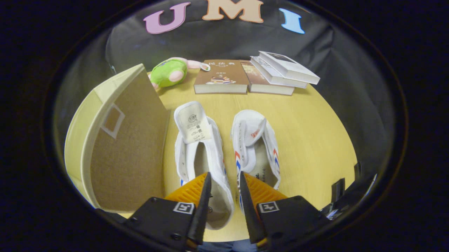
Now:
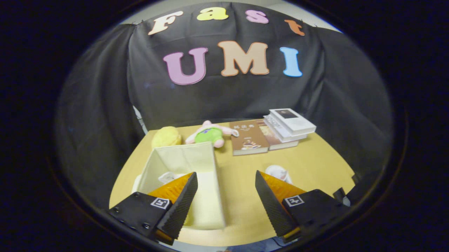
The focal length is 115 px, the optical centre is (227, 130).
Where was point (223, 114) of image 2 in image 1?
[202, 56]
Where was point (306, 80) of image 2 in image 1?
[309, 39]
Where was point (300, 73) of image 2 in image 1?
[302, 32]
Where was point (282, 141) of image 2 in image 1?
[270, 82]
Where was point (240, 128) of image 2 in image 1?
[216, 64]
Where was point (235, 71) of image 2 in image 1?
[220, 16]
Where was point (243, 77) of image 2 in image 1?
[230, 23]
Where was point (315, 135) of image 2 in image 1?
[316, 92]
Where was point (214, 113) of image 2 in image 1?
[191, 54]
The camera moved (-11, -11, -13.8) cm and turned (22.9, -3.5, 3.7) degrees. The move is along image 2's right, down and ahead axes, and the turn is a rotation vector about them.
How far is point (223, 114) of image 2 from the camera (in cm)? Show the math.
In image 1: (202, 56)
Lens distortion: too large to triangulate
Estimated depth ≈ 88.2 cm
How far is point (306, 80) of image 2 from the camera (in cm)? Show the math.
In image 1: (309, 39)
Lens distortion: too large to triangulate
Estimated depth ≈ 71.1 cm
